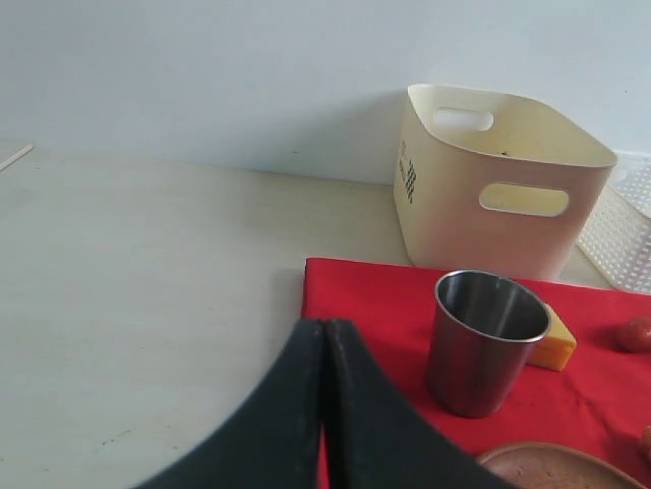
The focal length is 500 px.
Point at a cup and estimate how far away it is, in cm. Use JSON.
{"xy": [491, 320], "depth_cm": 36.4}
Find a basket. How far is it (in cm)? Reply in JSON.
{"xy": [500, 178], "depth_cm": 44.0}
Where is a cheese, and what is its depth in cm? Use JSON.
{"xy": [552, 351], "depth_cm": 38.9}
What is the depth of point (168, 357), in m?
0.387
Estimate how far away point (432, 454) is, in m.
0.066
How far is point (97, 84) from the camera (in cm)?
64.2
